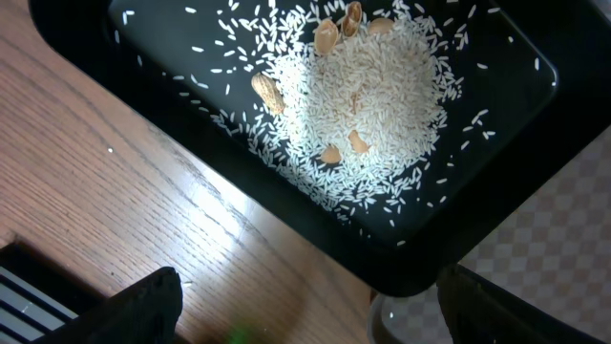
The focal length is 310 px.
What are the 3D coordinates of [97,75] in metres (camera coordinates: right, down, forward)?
(-0.111, -0.051, 0.162)

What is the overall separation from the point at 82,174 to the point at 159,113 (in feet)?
0.311

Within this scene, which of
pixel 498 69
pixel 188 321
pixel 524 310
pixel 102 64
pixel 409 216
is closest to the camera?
pixel 524 310

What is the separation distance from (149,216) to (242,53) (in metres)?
0.136

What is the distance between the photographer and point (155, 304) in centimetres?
8.5

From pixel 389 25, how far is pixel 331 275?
7.12 inches

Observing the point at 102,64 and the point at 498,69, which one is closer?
the point at 102,64

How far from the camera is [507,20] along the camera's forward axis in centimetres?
18.6

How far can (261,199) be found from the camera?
0.603 feet

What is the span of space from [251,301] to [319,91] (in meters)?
0.173

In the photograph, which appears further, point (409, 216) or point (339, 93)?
point (409, 216)

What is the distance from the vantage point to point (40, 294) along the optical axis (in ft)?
0.762

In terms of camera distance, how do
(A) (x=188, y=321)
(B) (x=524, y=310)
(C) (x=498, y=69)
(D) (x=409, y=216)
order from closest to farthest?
(B) (x=524, y=310), (C) (x=498, y=69), (D) (x=409, y=216), (A) (x=188, y=321)

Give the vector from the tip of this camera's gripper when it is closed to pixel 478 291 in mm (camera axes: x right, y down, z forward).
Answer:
(42, -5, -21)

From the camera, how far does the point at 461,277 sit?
8.3cm

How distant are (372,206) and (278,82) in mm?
107

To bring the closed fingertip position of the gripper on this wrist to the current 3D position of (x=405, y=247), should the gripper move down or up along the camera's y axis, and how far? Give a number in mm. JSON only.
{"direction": "down", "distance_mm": 21}

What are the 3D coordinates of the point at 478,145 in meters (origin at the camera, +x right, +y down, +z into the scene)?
(0.115, -0.018, 0.208)

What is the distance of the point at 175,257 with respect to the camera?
239 mm

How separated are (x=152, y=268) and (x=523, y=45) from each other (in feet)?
0.995

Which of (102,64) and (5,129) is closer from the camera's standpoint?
(102,64)

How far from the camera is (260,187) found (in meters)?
0.193

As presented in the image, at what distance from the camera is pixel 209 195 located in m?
0.223

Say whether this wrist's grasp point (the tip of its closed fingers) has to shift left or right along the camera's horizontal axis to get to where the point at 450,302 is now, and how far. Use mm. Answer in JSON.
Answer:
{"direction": "right", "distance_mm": 42}

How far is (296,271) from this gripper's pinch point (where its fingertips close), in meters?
0.153

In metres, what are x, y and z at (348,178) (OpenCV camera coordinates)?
(0.028, 0.004, 0.215)

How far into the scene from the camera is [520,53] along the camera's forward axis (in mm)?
191
